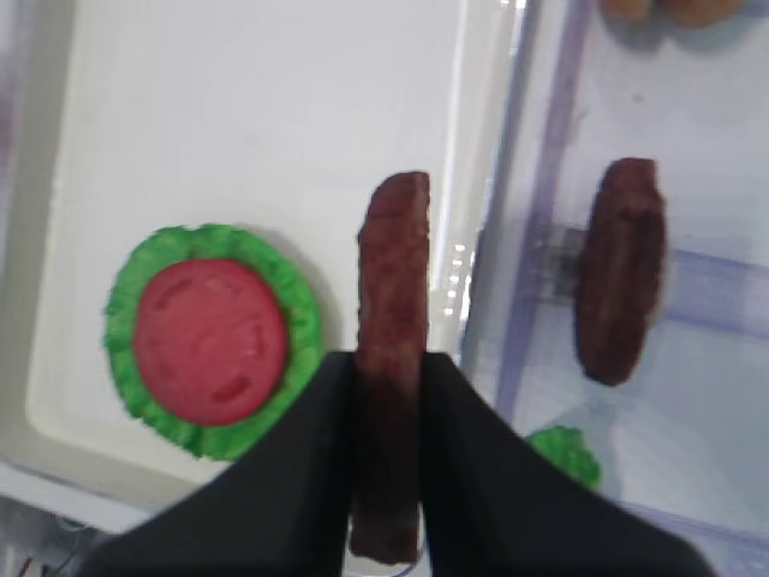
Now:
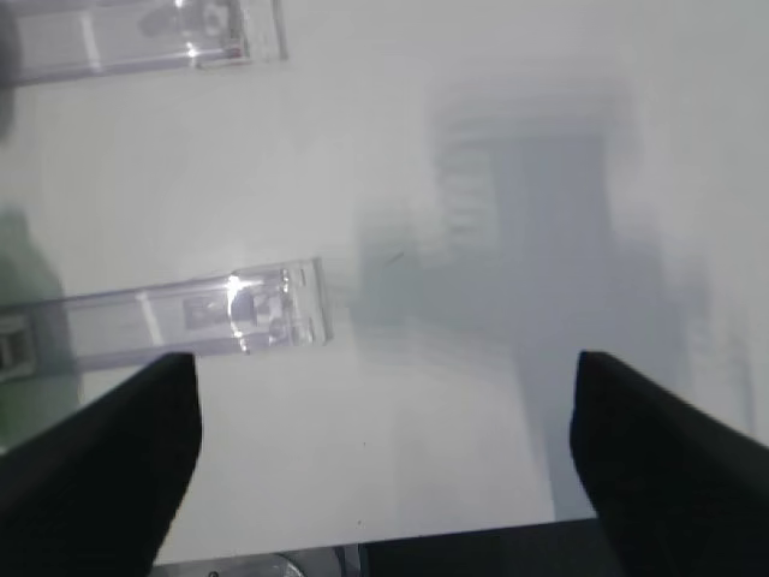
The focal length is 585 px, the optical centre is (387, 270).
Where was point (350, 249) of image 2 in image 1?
out of view
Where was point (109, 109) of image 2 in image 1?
[725, 368]
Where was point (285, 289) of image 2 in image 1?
out of view
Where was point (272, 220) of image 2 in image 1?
out of view
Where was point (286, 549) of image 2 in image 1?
out of view
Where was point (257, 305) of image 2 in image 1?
out of view
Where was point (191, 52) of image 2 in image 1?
out of view
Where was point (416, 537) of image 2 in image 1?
out of view
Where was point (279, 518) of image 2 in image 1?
out of view
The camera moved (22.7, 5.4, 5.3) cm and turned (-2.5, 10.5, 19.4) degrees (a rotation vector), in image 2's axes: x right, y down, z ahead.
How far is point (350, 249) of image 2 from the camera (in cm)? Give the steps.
Match in image 1: out of view, so can't triangulate
Estimated depth ≈ 25.8 cm
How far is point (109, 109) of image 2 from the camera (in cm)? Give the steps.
Match in image 1: (725, 368)
Lens distortion: small
With the camera's turn undone = (725, 368) rotated by (2.5, -10.5, -19.4) degrees = (603, 245)
Parallax in x = 603 - 109 = 494 px
Pixels from centre = 603 - 387 = 216 px
Depth = (focal length × move right - pixels from centre × move ahead) / parallax = (585 × 22.7 - 216 × 5.3) / 494 = (13279.5 - 1144.8) / 494 = 12134.7 / 494 = 24.6 cm
